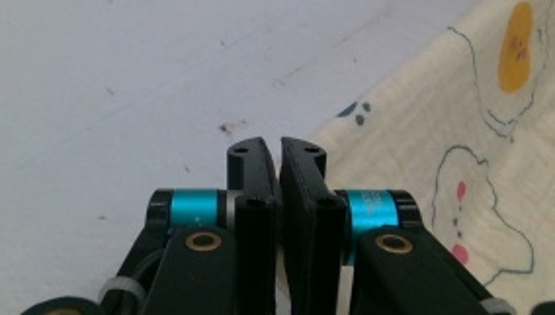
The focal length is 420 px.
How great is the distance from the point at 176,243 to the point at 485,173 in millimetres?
168

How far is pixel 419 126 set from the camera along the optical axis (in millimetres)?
172

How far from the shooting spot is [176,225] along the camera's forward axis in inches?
3.22

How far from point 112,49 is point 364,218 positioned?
177mm

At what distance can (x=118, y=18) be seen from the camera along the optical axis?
0.226m

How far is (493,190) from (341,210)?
0.144m

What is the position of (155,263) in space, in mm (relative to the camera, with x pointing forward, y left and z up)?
(73, 22, -19)

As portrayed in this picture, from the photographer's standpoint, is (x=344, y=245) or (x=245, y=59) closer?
(x=344, y=245)

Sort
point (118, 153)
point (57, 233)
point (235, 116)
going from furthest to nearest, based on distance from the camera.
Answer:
point (235, 116)
point (118, 153)
point (57, 233)

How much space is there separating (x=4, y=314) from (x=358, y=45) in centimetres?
21.0

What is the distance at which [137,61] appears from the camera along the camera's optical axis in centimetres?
20.8

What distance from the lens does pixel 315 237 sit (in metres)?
0.080

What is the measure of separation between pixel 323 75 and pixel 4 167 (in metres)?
0.156

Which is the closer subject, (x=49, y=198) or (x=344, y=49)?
(x=49, y=198)

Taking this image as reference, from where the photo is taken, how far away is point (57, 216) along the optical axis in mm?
151

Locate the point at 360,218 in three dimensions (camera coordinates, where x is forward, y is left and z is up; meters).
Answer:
(0.082, -0.015, -0.011)

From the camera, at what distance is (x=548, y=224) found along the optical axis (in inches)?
7.50

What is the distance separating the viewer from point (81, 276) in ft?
0.458

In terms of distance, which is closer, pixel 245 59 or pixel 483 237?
pixel 483 237

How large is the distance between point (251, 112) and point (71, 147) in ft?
0.269

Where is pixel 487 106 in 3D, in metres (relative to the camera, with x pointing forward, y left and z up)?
(0.203, -0.094, 0.023)

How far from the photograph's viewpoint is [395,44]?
0.824ft

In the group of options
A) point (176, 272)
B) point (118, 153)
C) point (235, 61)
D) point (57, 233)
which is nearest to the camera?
point (176, 272)
